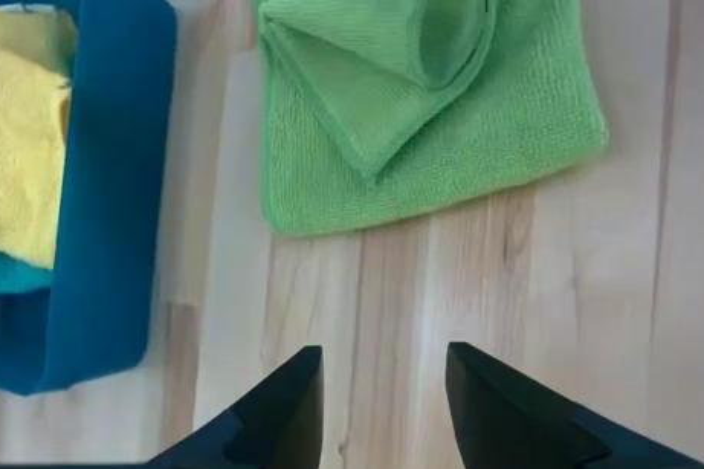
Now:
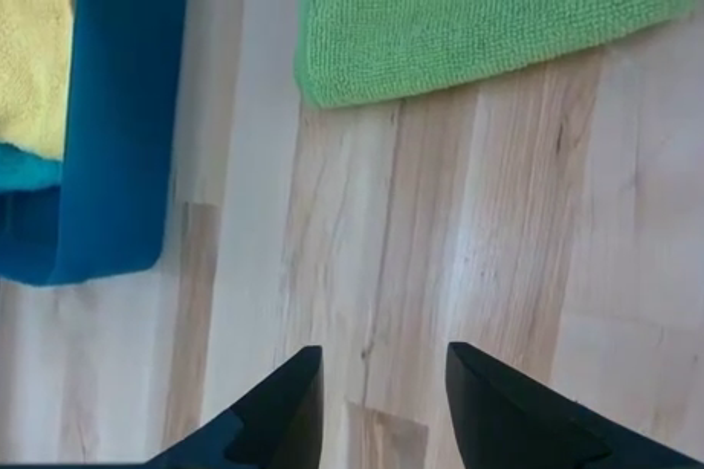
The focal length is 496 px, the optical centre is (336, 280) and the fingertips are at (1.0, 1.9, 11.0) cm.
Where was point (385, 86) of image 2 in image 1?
[344, 221]
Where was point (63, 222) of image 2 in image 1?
[52, 323]
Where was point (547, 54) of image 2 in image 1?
[486, 190]
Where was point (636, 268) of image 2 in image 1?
[582, 360]
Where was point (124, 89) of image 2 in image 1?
[111, 205]
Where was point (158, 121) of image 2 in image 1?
[142, 230]
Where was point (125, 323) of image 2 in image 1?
[110, 422]
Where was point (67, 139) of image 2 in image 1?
[58, 249]
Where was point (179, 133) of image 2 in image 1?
[162, 240]
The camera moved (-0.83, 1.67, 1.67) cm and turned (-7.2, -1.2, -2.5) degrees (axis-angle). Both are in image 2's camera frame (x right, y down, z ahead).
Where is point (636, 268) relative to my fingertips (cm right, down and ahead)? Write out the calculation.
Same point in image 1: (582, 360)
Lens distortion: small
With the camera's turn undone = (582, 360) rotated by (7.2, 1.2, 2.5) degrees = (589, 308)
Parallax in x = 589 − 636 = -47 px
Pixels from centre = 589 − 336 = 253 px
Depth = (focal length × move right − pixels from centre × move ahead) / parallax = (496 × (-0.83) − 253 × 1.67) / (-47) = (-411.68 − 422.51) / (-47) = -834.19 / (-47) = 17.7 cm
Right of the camera = (x − centre x) × depth / focal length = (636 − 336) × 17.7 / 496 = 10.7 cm
Down from the camera = (y − centre y) × depth / focal length = (268 − 280) × 17.7 / 496 = -0.4 cm
From the fingertips = (right, down, depth) − fingertips = (10.7, -0.4, 17.7) − (1.0, 1.9, 11.0) = (9.7, -2.3, 6.7) cm
Would the fingertips close on that exact spot? no
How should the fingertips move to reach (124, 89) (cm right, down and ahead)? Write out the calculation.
Same point in image 1: (111, 205)
Lens distortion: small
With the camera's turn undone = (111, 205) rotated by (7.2, 1.2, 2.5) degrees = (122, 131)
Parallax in y = 131 − 89 = 42 px
Pixels from centre = 131 − 280 = -149 px
Depth = (focal length × move down − pixels from centre × move ahead) / parallax = (496 × 1.67 − (-149) × 1.67) / 42 = (828.32 − (-248.83)) / 42 = 1077.15 / 42 = 25.6 cm
Right of the camera ≈ -11.1 cm
Down from the camera ≈ -10.0 cm
From the fingertips = (right, down, depth) − fingertips = (-11.1, -10.0, 25.6) − (1.0, 1.9, 11.0) = (-12.1, -11.9, 14.6) cm
Would the fingertips close on that exact spot? no
